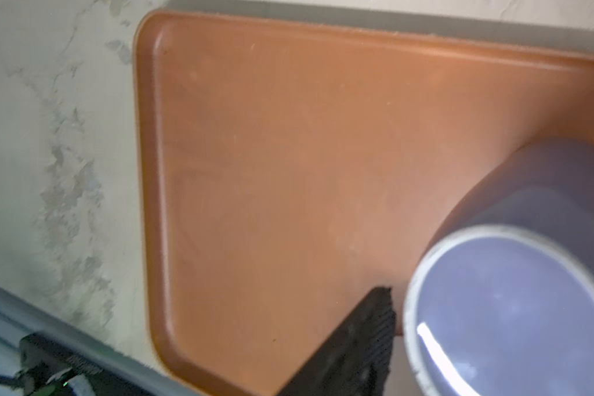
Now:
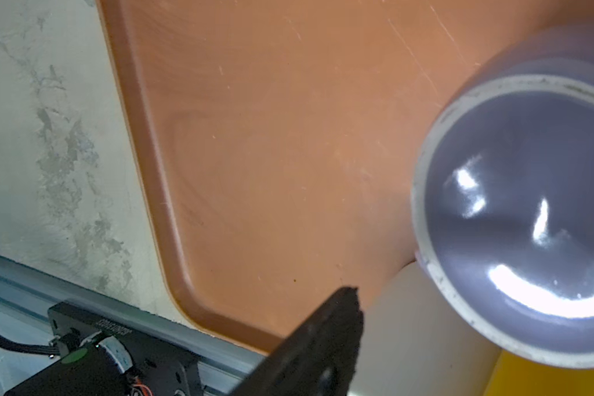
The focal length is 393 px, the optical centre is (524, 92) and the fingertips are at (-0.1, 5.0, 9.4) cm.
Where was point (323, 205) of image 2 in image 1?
[311, 273]
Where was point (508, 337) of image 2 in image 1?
out of view
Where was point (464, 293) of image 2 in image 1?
[437, 395]
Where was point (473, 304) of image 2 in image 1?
out of view
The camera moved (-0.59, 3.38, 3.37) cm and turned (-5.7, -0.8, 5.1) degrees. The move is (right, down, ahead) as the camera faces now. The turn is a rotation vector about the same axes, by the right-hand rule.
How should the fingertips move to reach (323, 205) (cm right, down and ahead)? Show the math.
In image 1: (311, 273)
Lens distortion: small, but non-square pixels can throw off triangulation
Depth ≈ 24.1 cm
Right of the camera ≈ -12.3 cm
Down from the camera ≈ 6.5 cm
Offset = (right, down, depth) - fingertips = (-12.3, 6.5, 24.1) - (-0.1, 5.0, 9.4) = (-12.2, 1.5, 14.7) cm
Would closing now pinch that exact spot? no
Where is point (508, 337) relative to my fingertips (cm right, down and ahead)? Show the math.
In image 1: out of view, so can't triangulate
Depth ≈ 10.1 cm
Right of the camera ≈ -0.4 cm
Down from the camera ≈ 5.9 cm
Offset = (right, down, depth) - fingertips = (-0.4, 5.9, 10.1) - (-0.1, 5.0, 9.4) = (-0.3, 0.9, 0.7) cm
Would closing now pinch that exact spot? maybe
